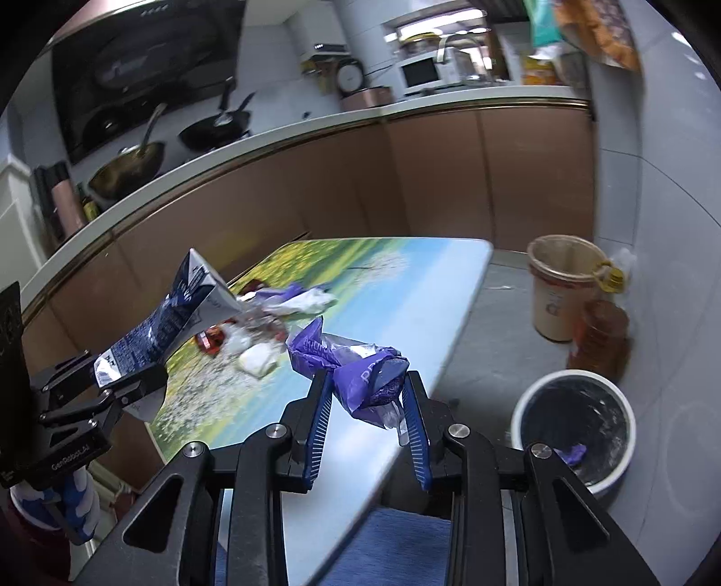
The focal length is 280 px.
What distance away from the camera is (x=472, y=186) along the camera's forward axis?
1046 millimetres

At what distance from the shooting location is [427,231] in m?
1.35

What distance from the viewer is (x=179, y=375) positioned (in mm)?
415

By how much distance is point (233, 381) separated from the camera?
14.34 inches

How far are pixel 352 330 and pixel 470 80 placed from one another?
1.52 m

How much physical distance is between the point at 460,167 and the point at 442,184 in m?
0.13

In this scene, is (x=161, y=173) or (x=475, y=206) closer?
(x=161, y=173)

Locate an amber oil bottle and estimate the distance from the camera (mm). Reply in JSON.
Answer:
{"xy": [602, 334], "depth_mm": 501}

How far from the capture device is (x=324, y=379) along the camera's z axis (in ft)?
0.36

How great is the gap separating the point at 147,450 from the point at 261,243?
78.3cm

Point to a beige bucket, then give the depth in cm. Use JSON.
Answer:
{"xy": [561, 284], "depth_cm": 63.5}

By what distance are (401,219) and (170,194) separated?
1053 millimetres

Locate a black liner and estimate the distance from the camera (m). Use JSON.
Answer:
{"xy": [575, 424], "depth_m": 0.430}

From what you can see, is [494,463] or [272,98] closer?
[494,463]

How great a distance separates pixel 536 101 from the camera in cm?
64.0

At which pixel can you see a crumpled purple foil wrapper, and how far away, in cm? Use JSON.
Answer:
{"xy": [356, 370], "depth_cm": 11.5}

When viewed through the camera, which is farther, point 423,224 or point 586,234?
point 423,224

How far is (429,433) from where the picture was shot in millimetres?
78

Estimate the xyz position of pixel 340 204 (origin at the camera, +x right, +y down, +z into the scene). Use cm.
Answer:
(-10.1, -39.7, 102.6)

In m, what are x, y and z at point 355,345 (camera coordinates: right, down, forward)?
(-0.005, 0.018, 0.132)

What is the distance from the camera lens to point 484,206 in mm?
1070
